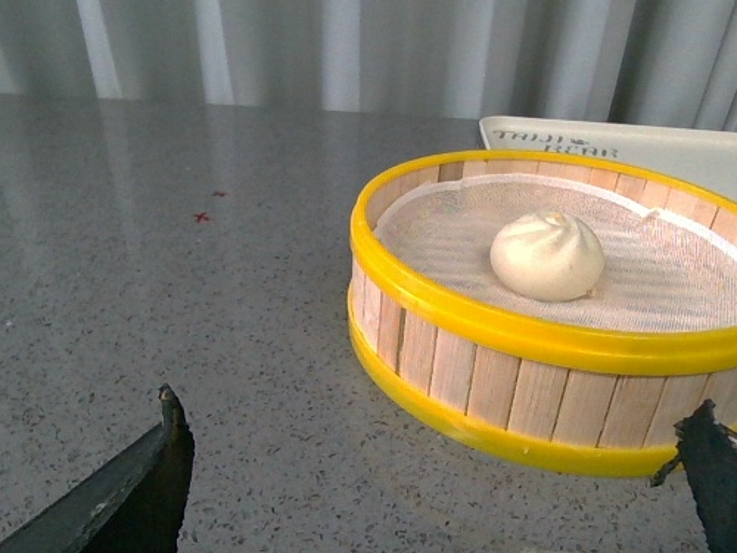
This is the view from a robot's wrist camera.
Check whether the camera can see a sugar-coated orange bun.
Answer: no
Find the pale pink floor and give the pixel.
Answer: I can't find the pale pink floor in this picture.
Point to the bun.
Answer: (547, 255)
